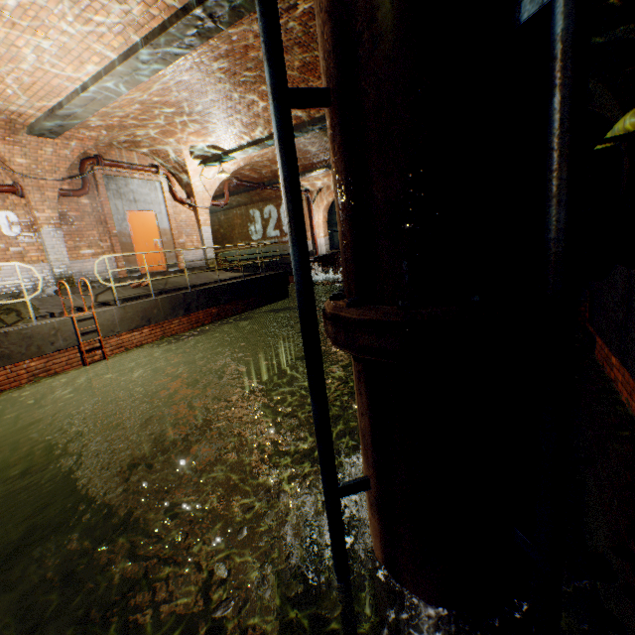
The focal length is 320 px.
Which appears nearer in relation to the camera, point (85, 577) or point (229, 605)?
point (229, 605)

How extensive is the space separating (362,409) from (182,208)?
12836 millimetres

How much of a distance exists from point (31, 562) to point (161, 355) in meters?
4.92

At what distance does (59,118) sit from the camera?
6973mm

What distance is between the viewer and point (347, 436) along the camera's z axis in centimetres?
1052

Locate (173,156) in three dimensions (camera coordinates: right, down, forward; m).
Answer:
(-5.02, -5.61, 11.05)

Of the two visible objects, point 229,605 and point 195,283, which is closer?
point 229,605

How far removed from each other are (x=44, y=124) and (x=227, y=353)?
303 inches

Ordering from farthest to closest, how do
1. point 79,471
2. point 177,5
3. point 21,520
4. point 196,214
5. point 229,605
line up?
point 196,214 → point 79,471 → point 21,520 → point 177,5 → point 229,605

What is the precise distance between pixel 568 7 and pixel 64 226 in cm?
1157

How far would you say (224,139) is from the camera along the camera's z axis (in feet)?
33.3

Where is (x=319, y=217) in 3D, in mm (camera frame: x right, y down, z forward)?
(161, -6482, 20641)

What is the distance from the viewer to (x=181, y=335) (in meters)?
9.83

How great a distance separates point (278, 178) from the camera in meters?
15.8

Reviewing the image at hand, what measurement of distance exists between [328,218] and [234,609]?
69.3 feet

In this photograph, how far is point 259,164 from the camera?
14125 mm

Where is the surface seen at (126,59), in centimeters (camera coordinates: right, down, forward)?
(-322, -436, 535)

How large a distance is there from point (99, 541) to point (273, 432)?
5141mm

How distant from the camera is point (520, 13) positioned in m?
1.07

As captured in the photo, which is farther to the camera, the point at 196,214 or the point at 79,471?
the point at 196,214

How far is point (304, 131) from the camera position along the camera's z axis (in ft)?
31.4

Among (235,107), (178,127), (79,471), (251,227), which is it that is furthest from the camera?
(251,227)

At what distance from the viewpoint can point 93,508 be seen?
7508mm
